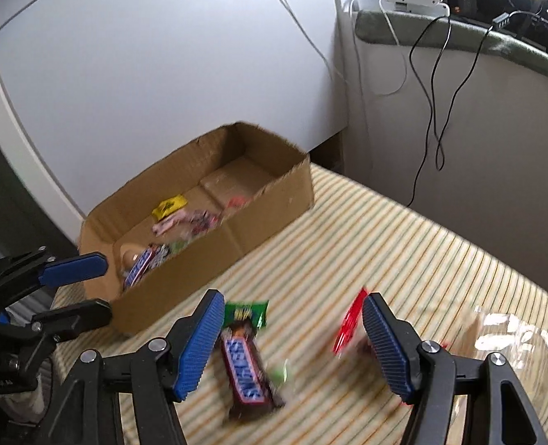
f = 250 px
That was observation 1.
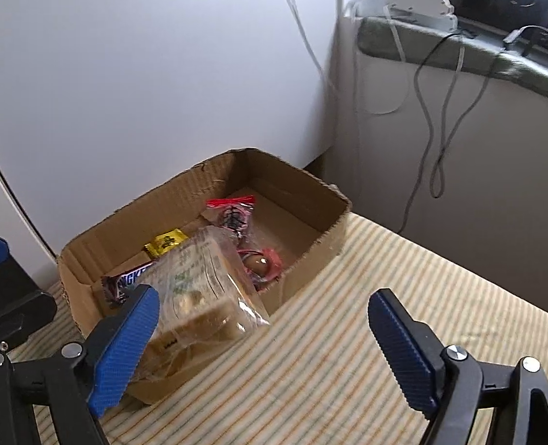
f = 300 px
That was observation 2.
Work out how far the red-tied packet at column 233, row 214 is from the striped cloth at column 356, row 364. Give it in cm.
18.6
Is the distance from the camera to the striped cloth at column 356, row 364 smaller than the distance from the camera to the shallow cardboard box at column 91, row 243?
Yes.
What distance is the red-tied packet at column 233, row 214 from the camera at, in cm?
30.2
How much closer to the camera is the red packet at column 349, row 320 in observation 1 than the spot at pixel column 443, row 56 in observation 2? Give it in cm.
24.1
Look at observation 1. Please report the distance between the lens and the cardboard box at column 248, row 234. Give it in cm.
23.1
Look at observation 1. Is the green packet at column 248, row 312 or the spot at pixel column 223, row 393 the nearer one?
spot at pixel column 223, row 393
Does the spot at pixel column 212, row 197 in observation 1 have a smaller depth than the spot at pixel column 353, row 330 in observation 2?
No.
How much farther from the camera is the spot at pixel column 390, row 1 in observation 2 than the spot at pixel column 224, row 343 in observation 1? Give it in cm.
26.6
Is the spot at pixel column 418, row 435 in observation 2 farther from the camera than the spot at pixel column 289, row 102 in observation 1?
No.
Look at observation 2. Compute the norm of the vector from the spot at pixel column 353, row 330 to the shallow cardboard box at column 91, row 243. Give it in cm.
27.1
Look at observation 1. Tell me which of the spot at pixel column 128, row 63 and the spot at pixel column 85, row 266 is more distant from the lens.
spot at pixel column 128, row 63
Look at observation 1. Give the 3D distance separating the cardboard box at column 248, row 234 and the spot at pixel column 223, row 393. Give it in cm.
14.2
